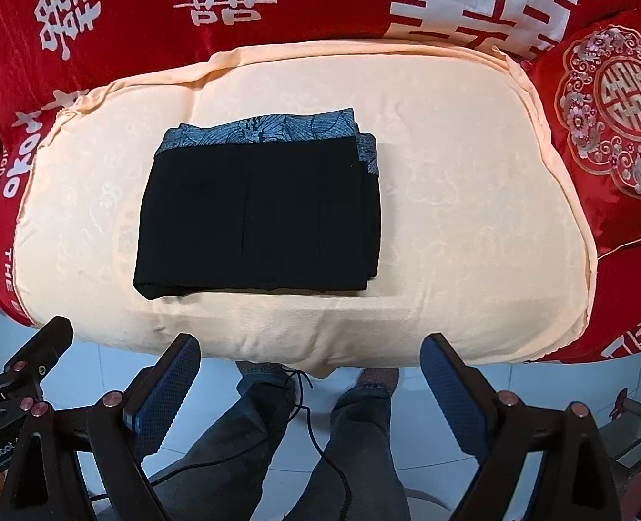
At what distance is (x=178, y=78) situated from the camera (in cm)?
42.6

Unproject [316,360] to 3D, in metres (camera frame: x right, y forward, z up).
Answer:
(-0.005, 0.385, -0.136)

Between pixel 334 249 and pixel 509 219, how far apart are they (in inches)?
10.18

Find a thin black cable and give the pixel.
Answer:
[313,439]

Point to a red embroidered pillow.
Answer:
(622,107)

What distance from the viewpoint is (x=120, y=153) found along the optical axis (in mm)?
413

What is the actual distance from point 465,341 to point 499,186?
0.220 metres

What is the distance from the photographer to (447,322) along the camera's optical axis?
349 mm

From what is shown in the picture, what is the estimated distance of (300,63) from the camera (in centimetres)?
41.2

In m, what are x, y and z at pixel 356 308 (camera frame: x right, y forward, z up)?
(0.044, 0.352, -0.058)

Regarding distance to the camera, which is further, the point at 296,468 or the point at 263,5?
the point at 296,468

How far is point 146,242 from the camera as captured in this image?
307 mm

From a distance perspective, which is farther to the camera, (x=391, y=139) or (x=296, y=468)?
(x=296, y=468)

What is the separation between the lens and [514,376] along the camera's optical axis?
2.501 feet

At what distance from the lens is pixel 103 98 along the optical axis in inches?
16.86

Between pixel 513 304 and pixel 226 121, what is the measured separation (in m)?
0.507

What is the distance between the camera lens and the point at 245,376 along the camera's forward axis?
0.737 meters

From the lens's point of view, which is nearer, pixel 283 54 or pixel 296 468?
pixel 283 54

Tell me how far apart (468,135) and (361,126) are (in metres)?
0.161
